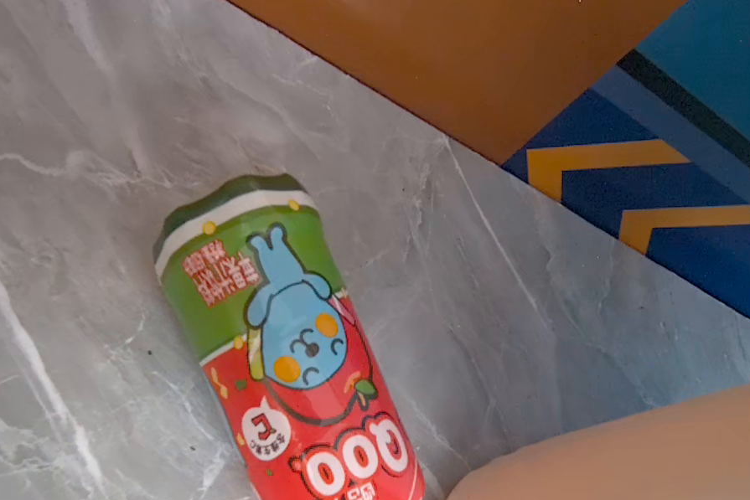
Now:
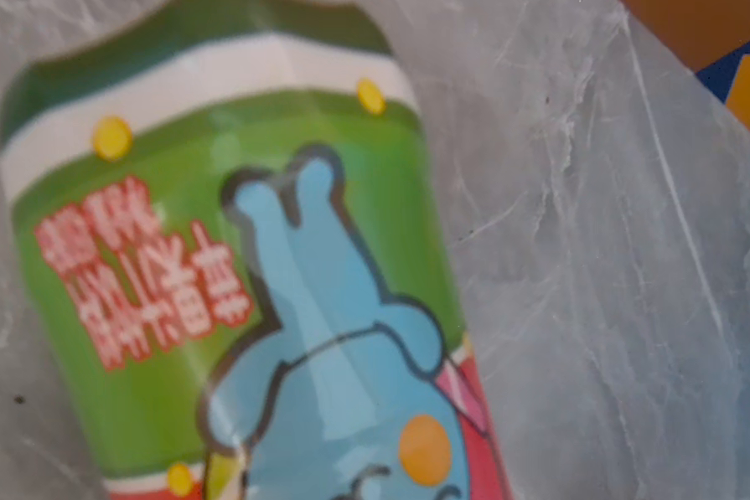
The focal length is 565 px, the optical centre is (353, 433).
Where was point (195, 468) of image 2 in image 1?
[243, 336]
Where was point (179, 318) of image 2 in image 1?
[235, 283]
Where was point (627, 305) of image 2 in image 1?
[469, 296]
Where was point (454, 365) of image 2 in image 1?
[337, 298]
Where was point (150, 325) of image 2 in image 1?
[225, 287]
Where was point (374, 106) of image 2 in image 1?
[295, 208]
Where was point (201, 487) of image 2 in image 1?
[246, 343]
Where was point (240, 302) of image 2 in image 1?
[255, 275]
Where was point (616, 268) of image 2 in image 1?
[458, 276]
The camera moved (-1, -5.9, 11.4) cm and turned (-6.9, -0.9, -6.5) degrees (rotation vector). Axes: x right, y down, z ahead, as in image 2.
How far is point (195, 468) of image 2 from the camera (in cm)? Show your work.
Same point in image 1: (243, 336)
Lens distortion: small
Corrected for the turn = (243, 336) rotated by (6.9, 0.9, 6.5) degrees = (265, 253)
Parallax in y = 253 - 468 = -215 px
Pixels from centre = 253 - 433 = -180 px
Depth = (focal length * move down - pixels from centre * move ahead) / parallax = (565 * (-5.9) - (-180) * 11.4) / (-215) = (-3333.5 - (-2052)) / (-215) = -1281.5 / (-215) = 6.0 cm
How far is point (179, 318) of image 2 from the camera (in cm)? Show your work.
Same point in image 1: (235, 283)
Lens distortion: small, but non-square pixels can throw off triangulation
Depth: about 6.4 cm
